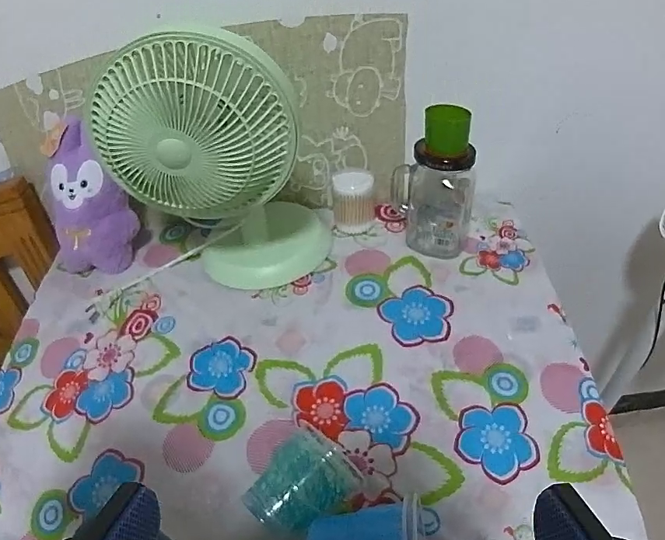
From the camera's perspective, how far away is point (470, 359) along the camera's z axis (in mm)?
479

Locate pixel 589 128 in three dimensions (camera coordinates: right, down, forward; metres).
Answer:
(0.384, -0.232, 0.638)

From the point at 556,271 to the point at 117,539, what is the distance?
2.868 feet

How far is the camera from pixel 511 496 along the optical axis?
360 mm

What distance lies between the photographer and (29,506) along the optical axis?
0.37 meters

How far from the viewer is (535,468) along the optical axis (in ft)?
1.24

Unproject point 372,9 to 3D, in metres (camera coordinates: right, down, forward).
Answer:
(0.046, -0.332, 0.540)

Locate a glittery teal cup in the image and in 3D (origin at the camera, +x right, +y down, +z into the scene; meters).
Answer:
[299,482], at (-0.025, 0.155, 0.328)

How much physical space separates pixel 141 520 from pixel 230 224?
582mm

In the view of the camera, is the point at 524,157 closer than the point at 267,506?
No

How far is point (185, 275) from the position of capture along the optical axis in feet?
2.04

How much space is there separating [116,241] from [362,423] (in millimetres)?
422

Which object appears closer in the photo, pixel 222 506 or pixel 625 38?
pixel 222 506

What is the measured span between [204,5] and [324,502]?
0.57 meters

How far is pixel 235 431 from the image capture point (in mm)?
433

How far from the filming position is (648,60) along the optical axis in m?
0.55

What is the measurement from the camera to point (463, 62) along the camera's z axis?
0.58 meters

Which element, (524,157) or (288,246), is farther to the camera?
(524,157)
